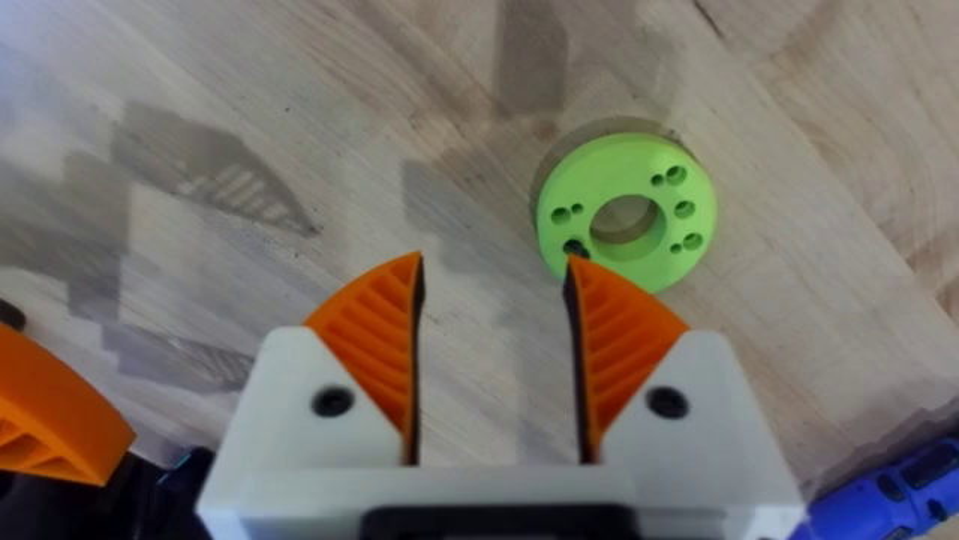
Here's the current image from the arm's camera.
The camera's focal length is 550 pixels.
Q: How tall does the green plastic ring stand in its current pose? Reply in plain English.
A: It's 2.1 cm tall.
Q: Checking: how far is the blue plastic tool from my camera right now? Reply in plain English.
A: Around 35.4 cm.
